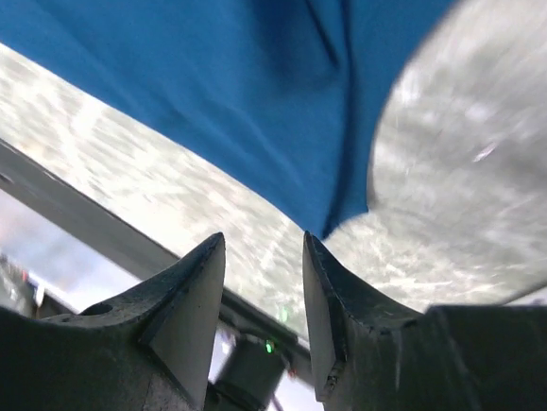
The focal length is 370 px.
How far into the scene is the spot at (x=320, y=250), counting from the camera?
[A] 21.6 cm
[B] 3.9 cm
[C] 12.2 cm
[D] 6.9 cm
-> C
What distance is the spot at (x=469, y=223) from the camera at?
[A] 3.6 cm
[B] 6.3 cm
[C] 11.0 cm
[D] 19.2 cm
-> D
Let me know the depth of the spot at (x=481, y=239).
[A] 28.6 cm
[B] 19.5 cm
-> B
